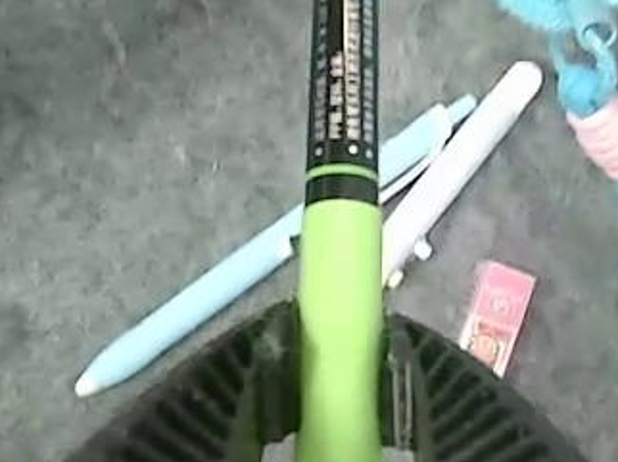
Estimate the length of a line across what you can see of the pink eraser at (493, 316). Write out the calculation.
Physical size ~ 1.6 cm
Opposite edges: (470, 309), (521, 326)
Apparent size = sqrt((521 - 470)**2 + (326 - 309)**2) = 54 px
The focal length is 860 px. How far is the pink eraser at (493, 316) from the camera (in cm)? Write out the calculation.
Depth = focal length * physical size / apparent size = 860 * 1.6 / 54 = 25.5 cm
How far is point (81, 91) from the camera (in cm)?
25.6
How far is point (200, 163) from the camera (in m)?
0.261
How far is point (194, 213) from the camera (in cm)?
26.1
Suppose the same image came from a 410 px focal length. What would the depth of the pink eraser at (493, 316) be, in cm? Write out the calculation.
Depth = focal length * physical size / apparent size = 410 * 1.6 / 54 = 12.1 cm
